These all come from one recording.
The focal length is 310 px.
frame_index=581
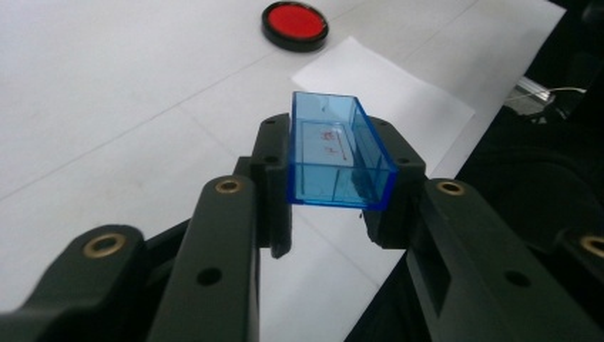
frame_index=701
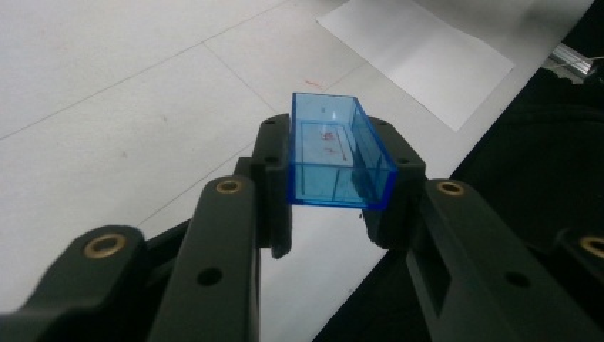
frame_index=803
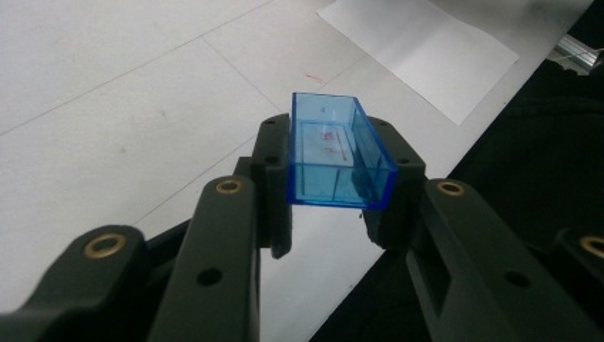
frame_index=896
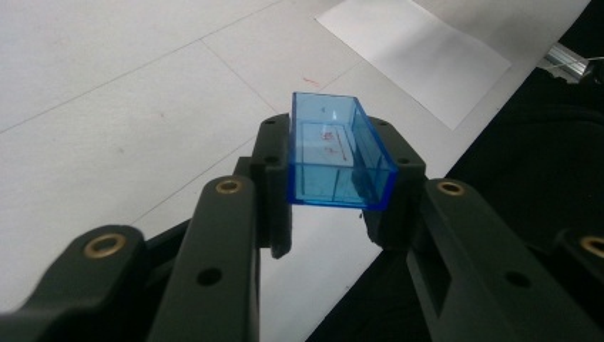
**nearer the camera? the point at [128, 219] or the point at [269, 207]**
the point at [269, 207]

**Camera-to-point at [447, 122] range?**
approximately 242 mm

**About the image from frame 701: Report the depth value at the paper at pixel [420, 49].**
approximately 275 mm

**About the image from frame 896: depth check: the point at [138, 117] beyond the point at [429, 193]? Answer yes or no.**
yes

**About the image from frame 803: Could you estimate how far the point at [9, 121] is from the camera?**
approximately 180 mm

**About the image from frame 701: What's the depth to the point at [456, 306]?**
approximately 63 mm

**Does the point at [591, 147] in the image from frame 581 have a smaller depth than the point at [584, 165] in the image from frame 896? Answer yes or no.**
no

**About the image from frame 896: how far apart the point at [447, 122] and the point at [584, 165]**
approximately 109 mm

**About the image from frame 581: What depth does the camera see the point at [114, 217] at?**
approximately 188 mm

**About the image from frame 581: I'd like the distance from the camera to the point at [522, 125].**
approximately 343 mm

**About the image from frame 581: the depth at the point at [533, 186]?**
approximately 266 mm

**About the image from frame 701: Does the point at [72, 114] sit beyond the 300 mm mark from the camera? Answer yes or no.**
no

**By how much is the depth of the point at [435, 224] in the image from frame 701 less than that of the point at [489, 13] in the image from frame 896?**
244 mm

